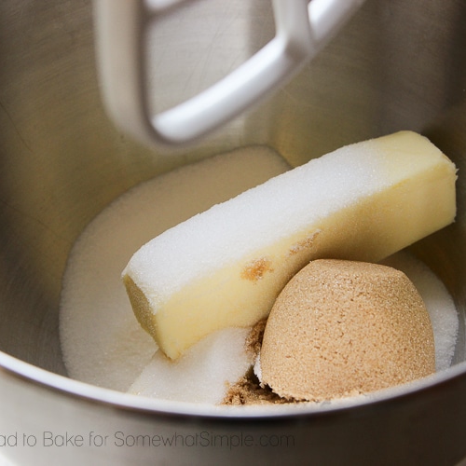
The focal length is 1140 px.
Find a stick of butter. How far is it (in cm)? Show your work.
Position in the image: (287, 235)
Edges: (133, 308), (449, 162)
Span in the image = sqrt((449 - 133)**2 + (308 - 162)**2) = 348 px
Actual span ~ 11.5 cm
Depth = focal length * actual span / span in the image = 1140 * 11.5 / 348 = 37.7 cm
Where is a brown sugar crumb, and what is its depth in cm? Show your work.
Position in the image: (346, 333)
Edges: (260, 351), (428, 316)
Span in the image = sqrt((428 - 260)**2 + (351 - 316)**2) = 172 px
Actual span ~ 5.3 cm
Depth = focal length * actual span / span in the image = 1140 * 5.3 / 172 = 35.1 cm
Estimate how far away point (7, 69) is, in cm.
39.8
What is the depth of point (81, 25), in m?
0.41
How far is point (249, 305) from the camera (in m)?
0.38
